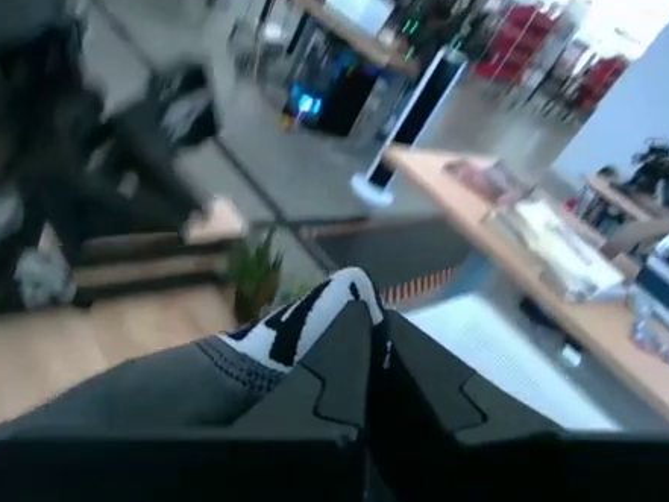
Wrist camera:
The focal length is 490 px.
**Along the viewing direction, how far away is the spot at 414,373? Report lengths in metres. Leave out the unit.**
0.072

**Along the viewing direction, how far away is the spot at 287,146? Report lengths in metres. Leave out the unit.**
2.818

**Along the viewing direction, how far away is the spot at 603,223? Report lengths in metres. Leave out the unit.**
2.384

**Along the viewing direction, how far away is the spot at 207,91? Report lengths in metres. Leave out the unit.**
0.321

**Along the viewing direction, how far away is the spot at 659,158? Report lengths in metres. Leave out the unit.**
2.465

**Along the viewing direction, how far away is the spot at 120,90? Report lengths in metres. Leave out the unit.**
2.429

